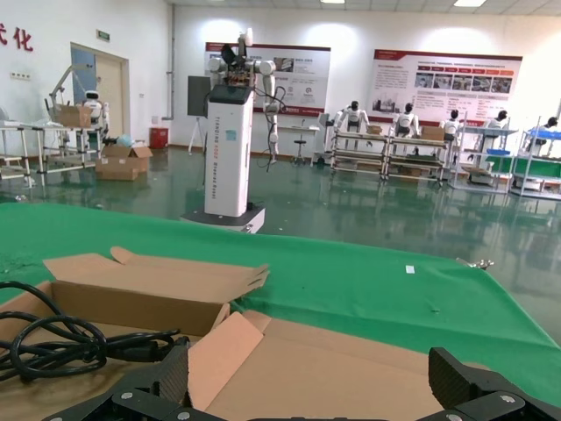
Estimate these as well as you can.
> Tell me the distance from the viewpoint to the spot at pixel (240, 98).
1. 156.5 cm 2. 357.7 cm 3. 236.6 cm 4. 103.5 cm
3
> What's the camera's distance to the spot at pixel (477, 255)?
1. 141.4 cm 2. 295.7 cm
2
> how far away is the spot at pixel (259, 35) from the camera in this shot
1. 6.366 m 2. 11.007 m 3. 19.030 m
1
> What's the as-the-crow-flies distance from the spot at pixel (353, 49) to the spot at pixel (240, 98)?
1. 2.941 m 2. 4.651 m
2
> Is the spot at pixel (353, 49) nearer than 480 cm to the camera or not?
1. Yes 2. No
2
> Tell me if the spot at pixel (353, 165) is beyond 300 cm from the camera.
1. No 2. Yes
2
